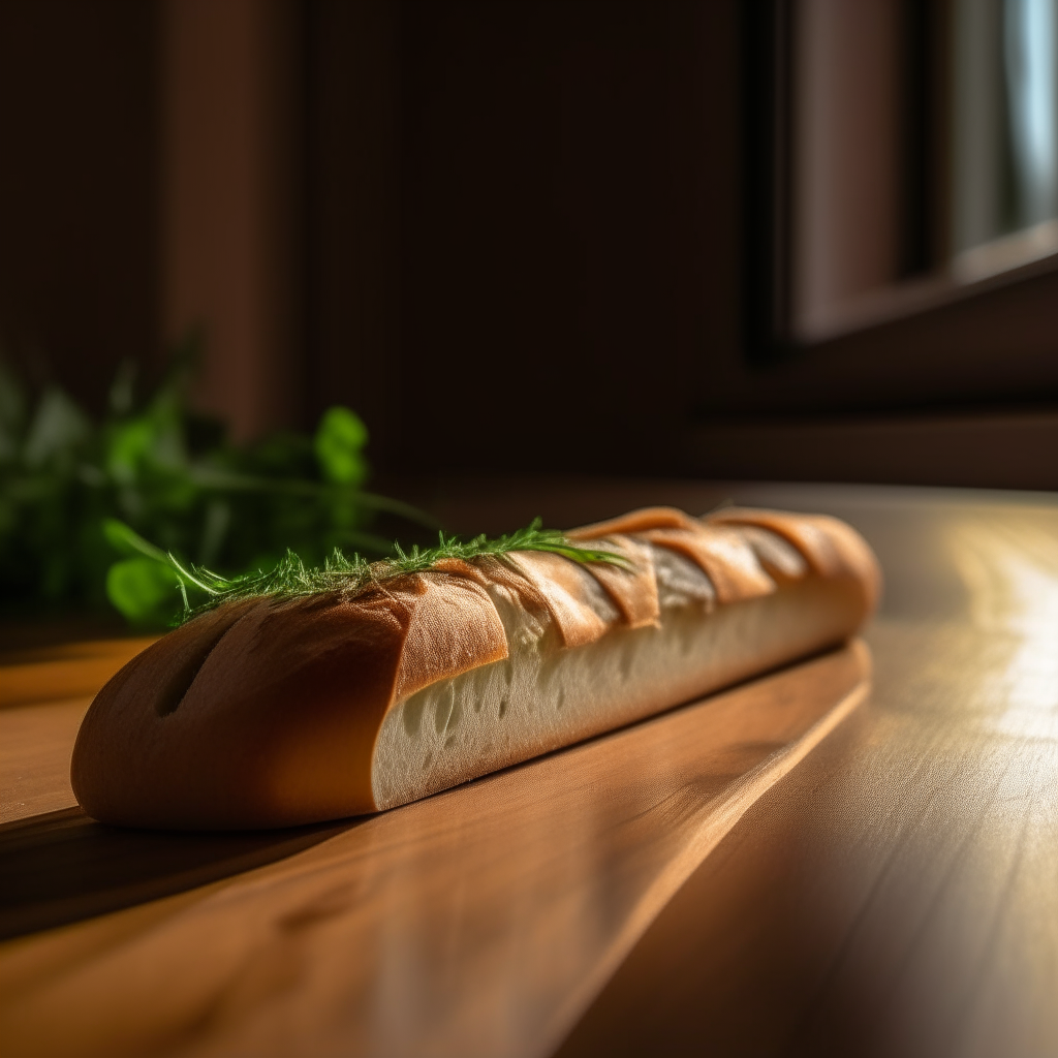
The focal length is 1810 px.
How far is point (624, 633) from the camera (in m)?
0.591
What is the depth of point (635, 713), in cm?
60.6
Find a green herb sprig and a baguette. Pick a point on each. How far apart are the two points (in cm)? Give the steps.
Green herb sprig: at (340, 565), depth ≈ 53.6 cm
Baguette: at (458, 666), depth ≈ 50.5 cm
Difference in the image plane ≈ 4.6 cm
Depth difference = 53.6 − 50.5 = 3.1 cm
Distance = √(difference in the image plane² + depth difference²) = √(4.6² + 3.1²) = 5.5 cm
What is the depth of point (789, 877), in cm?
44.7
